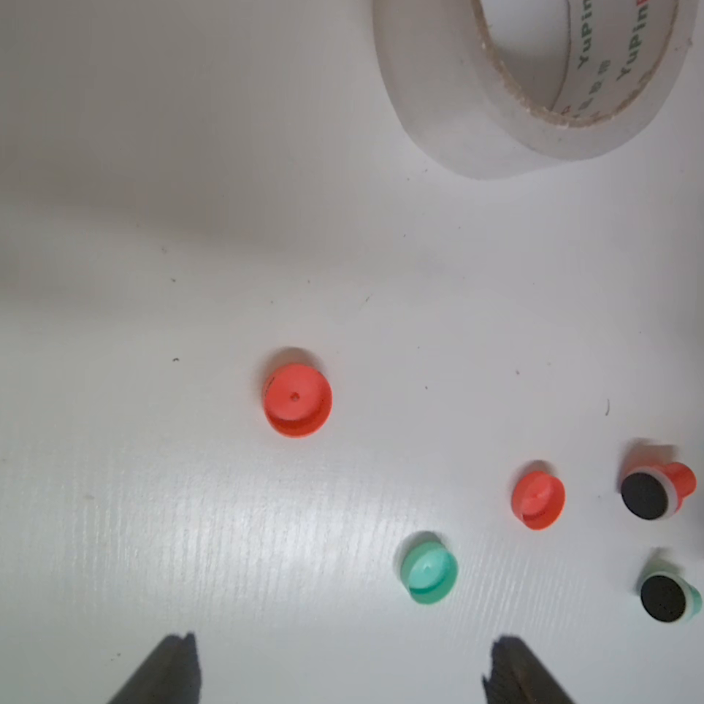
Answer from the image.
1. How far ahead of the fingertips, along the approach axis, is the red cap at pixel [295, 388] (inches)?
approximately 4.1 inches
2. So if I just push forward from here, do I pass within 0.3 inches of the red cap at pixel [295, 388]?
no
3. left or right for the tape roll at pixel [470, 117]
right
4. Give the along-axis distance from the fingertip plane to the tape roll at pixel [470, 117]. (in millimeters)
approximately 110 millimeters
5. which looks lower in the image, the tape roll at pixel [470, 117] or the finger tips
the finger tips
